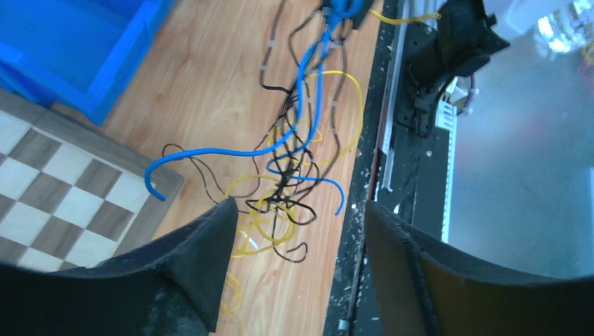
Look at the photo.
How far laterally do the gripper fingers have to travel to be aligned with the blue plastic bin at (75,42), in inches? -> Best guess: 9.9 in to the left.
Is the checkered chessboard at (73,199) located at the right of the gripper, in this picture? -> No
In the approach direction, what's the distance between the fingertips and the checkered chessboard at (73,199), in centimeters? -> Something like 7.5 cm.
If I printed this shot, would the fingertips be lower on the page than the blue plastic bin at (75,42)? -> Yes.
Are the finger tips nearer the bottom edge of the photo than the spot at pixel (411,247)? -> No.
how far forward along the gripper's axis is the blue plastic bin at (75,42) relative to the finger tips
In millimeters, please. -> The blue plastic bin at (75,42): 238 mm.
